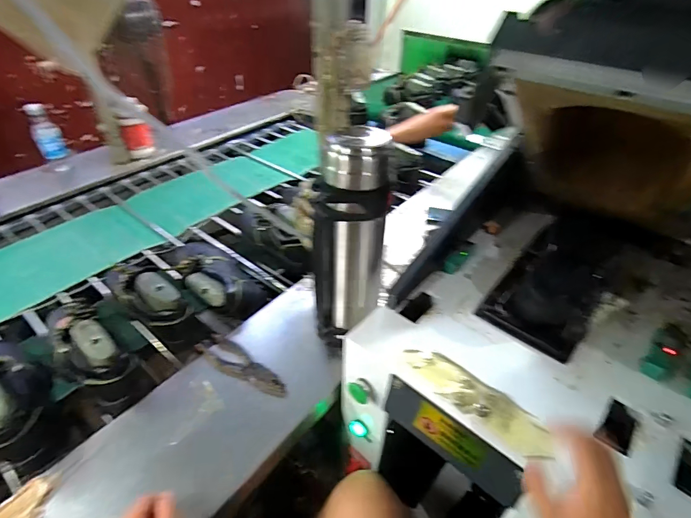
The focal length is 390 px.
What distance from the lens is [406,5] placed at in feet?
7.545

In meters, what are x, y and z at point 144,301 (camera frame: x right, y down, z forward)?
(-0.389, 0.083, 0.753)

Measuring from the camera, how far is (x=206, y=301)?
797 mm

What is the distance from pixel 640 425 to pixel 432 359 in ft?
0.884

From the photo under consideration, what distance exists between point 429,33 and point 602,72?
2232 millimetres

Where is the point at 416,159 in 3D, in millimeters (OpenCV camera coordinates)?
(239, -336, 1315)

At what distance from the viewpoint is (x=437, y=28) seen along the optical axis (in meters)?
2.284

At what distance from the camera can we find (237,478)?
0.587 meters

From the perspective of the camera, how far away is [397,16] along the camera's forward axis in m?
2.329

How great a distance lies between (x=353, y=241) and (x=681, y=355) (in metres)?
0.516

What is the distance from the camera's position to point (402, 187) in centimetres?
136.9

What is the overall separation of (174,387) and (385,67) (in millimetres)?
2385

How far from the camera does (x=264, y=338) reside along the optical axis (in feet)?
2.570

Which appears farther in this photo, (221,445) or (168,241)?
(168,241)

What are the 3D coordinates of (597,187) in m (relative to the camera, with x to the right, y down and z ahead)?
(0.483, -0.138, 0.745)

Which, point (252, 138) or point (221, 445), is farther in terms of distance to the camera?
point (252, 138)

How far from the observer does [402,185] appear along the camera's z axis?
4.505 ft

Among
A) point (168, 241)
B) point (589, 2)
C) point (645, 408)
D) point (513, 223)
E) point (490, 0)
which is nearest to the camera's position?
point (589, 2)

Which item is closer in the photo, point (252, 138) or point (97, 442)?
point (97, 442)

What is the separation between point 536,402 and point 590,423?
0.064 meters

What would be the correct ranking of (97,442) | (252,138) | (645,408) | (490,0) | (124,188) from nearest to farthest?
(645,408)
(97,442)
(124,188)
(252,138)
(490,0)

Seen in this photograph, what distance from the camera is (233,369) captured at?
2.358ft

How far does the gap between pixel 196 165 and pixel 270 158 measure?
0.961 ft
